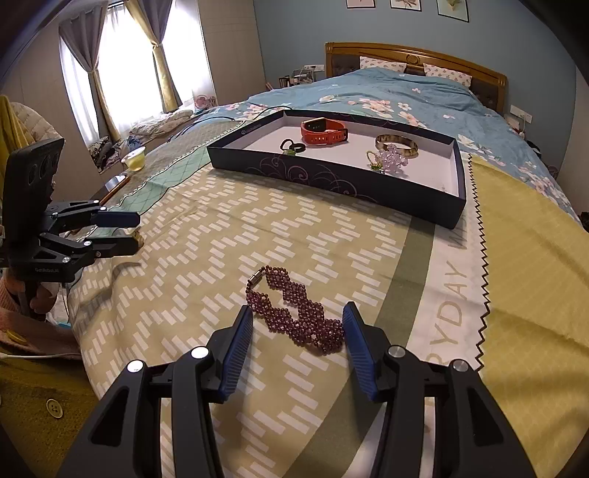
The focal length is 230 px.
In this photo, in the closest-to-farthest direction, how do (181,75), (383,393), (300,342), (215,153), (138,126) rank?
(383,393), (300,342), (215,153), (138,126), (181,75)

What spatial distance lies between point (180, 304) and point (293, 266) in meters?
0.085

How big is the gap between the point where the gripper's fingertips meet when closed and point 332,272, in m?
0.039

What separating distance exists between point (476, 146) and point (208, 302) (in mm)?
914

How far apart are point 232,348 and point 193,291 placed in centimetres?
8.4

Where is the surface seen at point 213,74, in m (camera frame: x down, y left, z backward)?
(-1.956, 0.893, -1.745)

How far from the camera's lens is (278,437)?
0.083 metres

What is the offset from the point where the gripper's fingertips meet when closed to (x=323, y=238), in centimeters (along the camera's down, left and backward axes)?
(-4.9, -2.0, -4.2)

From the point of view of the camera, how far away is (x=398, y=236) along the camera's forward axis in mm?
164

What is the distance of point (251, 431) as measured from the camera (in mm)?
85

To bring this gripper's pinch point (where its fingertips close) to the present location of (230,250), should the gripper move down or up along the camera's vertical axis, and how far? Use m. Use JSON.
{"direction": "up", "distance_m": 0.040}

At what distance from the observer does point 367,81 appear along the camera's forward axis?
49.68 inches

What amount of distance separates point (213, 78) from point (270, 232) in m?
2.628

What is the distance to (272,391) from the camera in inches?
3.97

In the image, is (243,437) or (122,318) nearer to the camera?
(243,437)

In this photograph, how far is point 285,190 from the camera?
22.1 centimetres

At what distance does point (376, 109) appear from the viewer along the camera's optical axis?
0.587m

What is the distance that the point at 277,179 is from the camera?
23.8 cm

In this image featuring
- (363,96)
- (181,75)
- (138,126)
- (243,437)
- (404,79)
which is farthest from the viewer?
(181,75)

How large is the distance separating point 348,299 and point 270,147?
0.838 ft

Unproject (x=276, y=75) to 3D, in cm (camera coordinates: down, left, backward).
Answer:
(-228.3, 24.8, -221.1)

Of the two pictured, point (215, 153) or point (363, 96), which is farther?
point (363, 96)

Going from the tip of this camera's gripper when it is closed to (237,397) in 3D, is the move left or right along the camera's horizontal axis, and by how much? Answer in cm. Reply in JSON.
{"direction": "left", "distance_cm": 3.2}

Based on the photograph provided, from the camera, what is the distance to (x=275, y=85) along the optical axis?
2.331 meters

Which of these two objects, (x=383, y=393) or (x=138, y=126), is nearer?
(x=383, y=393)

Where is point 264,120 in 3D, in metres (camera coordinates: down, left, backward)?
(-0.226, 0.053, -0.331)

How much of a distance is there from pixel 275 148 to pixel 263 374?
28.8 cm
